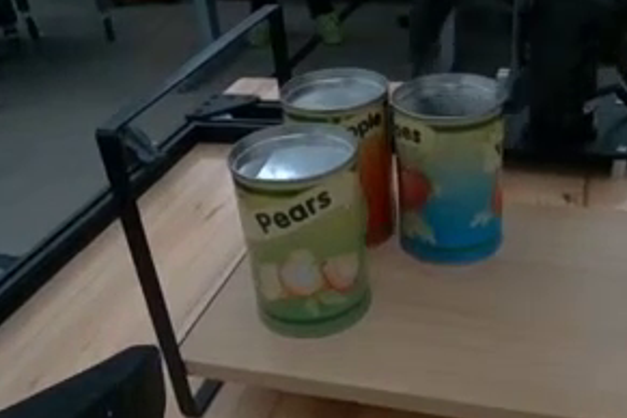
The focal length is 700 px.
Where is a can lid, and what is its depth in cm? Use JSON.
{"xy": [298, 151], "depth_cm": 36.0}
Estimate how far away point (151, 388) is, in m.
0.099
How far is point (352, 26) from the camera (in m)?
3.855
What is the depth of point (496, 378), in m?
0.350
